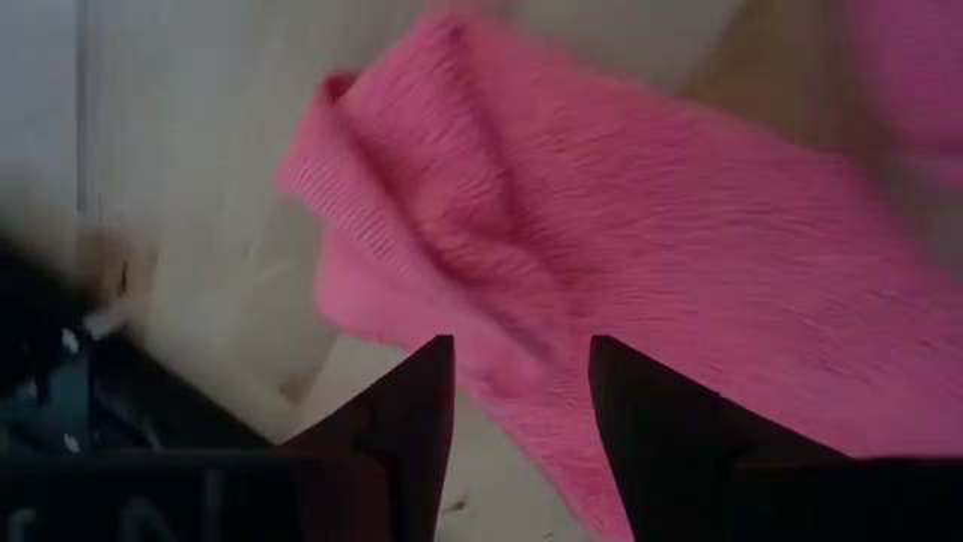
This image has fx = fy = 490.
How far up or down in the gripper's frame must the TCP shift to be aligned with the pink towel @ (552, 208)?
0.025 m up
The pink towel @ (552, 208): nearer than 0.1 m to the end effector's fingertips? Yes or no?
yes
